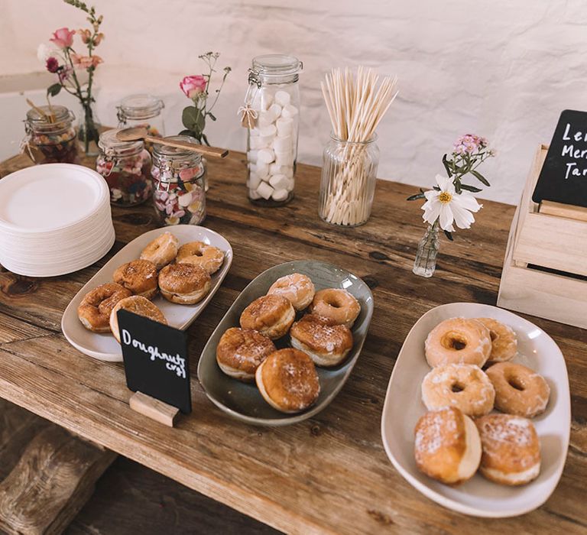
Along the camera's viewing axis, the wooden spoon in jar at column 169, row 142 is 130.3 cm out.
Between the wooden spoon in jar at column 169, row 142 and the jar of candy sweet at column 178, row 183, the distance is 6.8 cm.
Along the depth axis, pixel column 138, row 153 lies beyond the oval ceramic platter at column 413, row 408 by 40.0 cm.
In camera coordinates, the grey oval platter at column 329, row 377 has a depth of 103.7 cm.
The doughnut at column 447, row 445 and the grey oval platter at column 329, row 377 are 19.9 cm apart.
